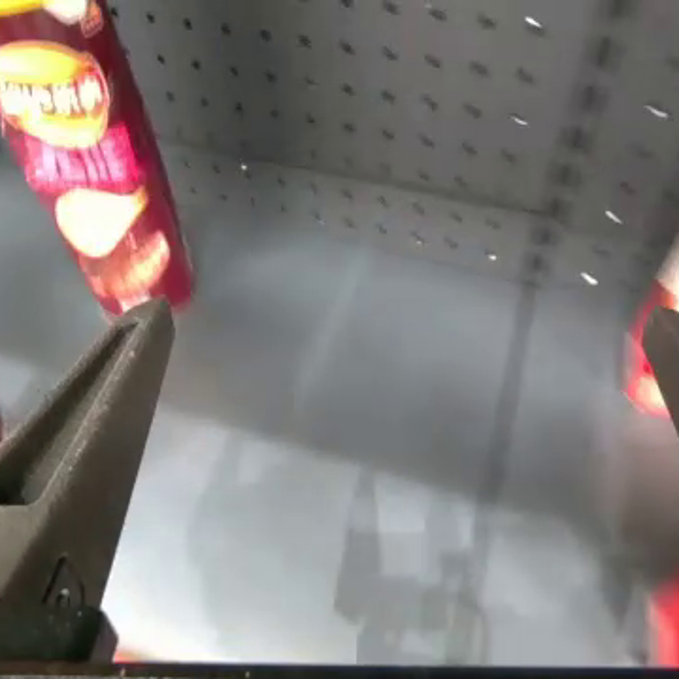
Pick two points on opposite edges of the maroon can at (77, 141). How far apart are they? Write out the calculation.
True span: about 6.5 cm
Endpoints: (24, 171), (142, 107)
Span in the image = sqrt((142 - 24)^2 + (171 - 107)^2) = 134 px
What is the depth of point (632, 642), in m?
0.288
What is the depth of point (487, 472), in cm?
34.7
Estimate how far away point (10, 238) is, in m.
0.464
